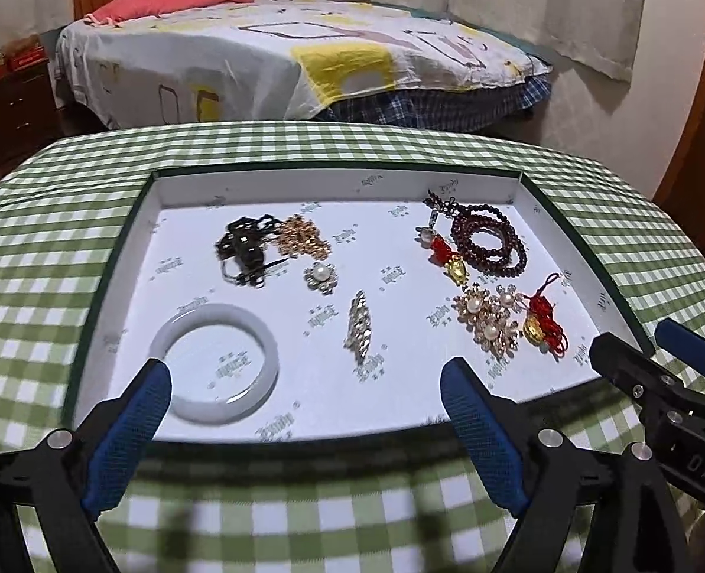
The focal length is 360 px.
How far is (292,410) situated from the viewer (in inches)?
6.68

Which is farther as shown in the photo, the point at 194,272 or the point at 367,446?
the point at 194,272

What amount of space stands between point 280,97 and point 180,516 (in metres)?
0.50

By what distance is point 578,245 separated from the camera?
250mm

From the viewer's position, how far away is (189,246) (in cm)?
23.7

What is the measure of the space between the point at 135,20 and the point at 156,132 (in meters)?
1.50

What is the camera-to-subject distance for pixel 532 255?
27.9cm

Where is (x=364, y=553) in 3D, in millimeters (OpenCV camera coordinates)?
(9, 115, 127)

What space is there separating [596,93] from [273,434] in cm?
179.8

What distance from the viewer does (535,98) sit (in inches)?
47.12

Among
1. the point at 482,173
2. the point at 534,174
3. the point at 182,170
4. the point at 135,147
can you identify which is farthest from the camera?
the point at 534,174

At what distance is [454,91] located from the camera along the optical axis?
767mm

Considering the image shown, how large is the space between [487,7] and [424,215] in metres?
1.63

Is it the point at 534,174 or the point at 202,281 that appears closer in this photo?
the point at 202,281

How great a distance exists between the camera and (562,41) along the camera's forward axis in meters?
1.13

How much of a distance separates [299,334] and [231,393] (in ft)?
0.17

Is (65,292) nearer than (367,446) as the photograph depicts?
No

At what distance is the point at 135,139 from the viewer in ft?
1.28

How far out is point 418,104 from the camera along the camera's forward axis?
0.68 metres

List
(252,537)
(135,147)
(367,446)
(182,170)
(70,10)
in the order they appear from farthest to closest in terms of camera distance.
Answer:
(70,10) > (135,147) > (182,170) > (367,446) > (252,537)

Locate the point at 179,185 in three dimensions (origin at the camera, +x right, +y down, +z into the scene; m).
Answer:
(-0.135, -0.079, 0.257)

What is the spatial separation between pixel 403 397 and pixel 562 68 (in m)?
1.75

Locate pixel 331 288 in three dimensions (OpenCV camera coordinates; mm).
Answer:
(-13, 1, 227)
